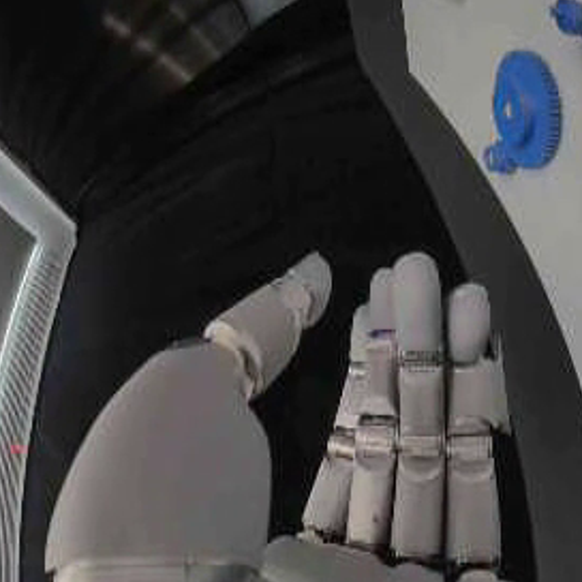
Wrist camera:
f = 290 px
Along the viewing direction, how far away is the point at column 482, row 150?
229 millimetres

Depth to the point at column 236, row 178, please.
1188 millimetres

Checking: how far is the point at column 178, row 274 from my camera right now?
1092 millimetres

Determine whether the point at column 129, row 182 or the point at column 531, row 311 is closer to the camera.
the point at column 531, row 311

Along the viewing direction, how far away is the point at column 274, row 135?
1219 millimetres

